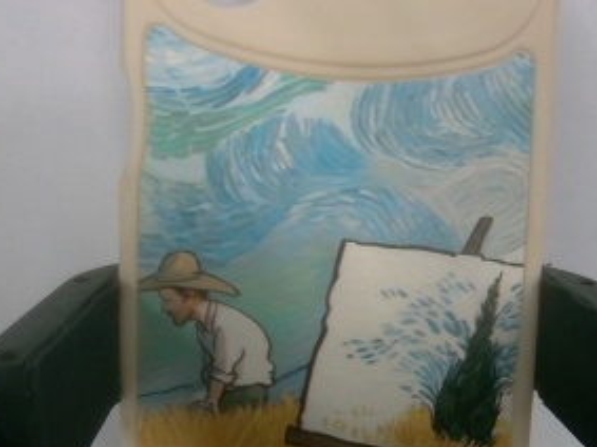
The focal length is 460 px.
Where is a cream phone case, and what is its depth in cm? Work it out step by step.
Position in the image: (332, 190)
Opposite edges: (123, 250), (540, 253)
Span in the image = sqrt((540 - 123)^2 + (253 - 250)^2) = 417 px
Physical span: about 7.2 cm
Distance = focal length * physical span / span in the image = 460 * 7.2 / 417 = 7.9 cm
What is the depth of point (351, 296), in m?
0.075
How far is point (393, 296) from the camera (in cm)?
7.5
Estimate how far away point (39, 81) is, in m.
0.137
